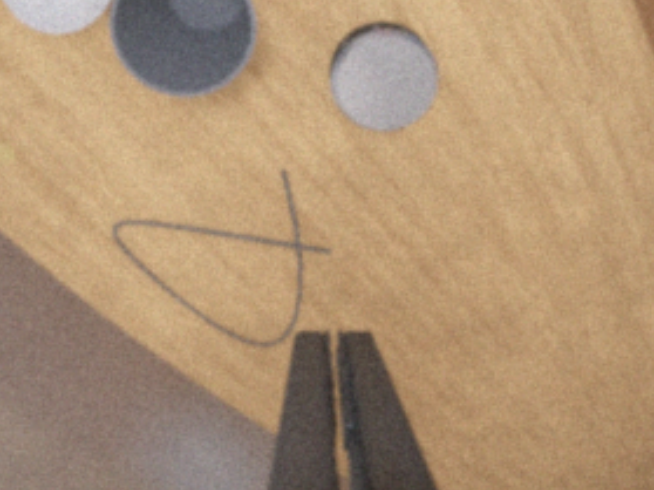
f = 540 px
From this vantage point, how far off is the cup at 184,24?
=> around 15.1 inches
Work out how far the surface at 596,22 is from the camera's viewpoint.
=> around 15.7 inches
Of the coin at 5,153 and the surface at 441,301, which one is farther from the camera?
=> the surface at 441,301
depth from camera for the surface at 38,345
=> around 26.3 inches
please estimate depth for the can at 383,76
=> around 15.4 inches
